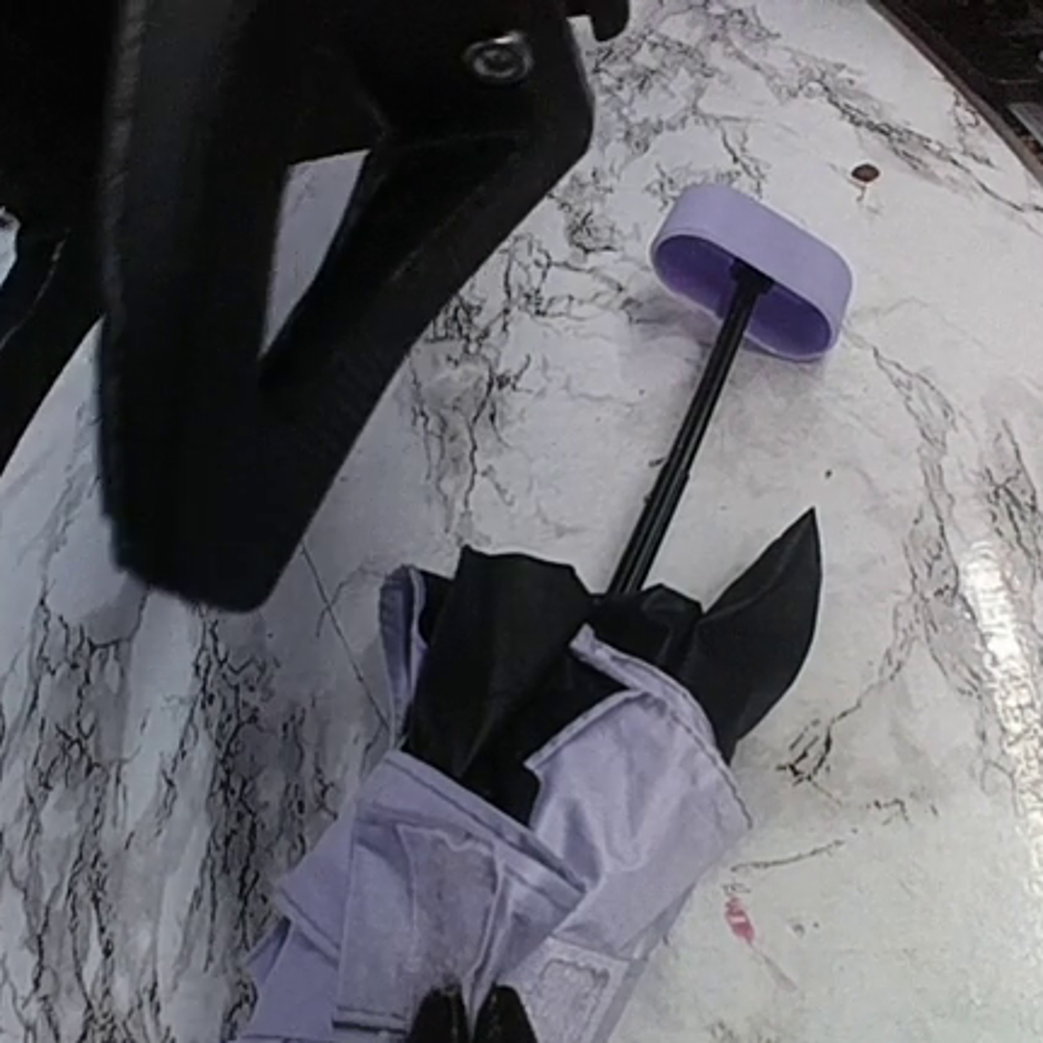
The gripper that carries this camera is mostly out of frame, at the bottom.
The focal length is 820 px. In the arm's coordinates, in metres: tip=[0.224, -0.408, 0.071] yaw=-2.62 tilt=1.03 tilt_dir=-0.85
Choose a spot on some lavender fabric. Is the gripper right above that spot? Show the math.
Lavender fabric: pixel (427, 894)
Spot straight below the gripper: (573, 1032)
Gap right in the picture ~ -0.004 m
Gap up in the picture ~ 0.016 m
Picture right, in the arm's axes = (cos(yaw), sin(yaw)) = (cos(-2.62), sin(-2.62)) = (-0.867, -0.498)
Picture up, in the arm's axes = (-sin(yaw), cos(yaw)) = (0.498, -0.867)
Move = gap right * picture right + gap up * picture up = -0.004 * (-0.867, -0.498) + 0.016 * (0.498, -0.867) = (0.011, -0.012) m
Target = tip + move = (0.224, -0.408) + (0.011, -0.012) = (0.235, -0.420) m
Distance to move = sqrt(0.011**2 + (-0.012)**2) = 0.016 m
Lined up (within 0.02 m)? 0.016 < 0.02, so yes
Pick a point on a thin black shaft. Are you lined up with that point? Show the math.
Thin black shaft: pixel (753, 284)
Spot straight below the gripper: (573, 1032)
Gap right in the picture ~ 0.065 m
Gap up in the picture ~ 0.161 m
Picture right, in the arm's axes = (cos(yaw), sin(yaw)) = (cos(-2.62), sin(-2.62)) = (-0.867, -0.498)
Picture up, in the arm's axes = (-sin(yaw), cos(yaw)) = (0.498, -0.867)
Move = gap right * picture right + gap up * picture up = 0.065 * (-0.867, -0.498) + 0.161 * (0.498, -0.867) = (0.024, -0.172) m
Target = tip + move = (0.224, -0.408) + (0.024, -0.172) = (0.248, -0.580) m
Distance to move = sqrt(0.024**2 + (-0.172)**2) = 0.174 m
Lined up (within 0.02 m)? 0.174 >= 0.02, so no
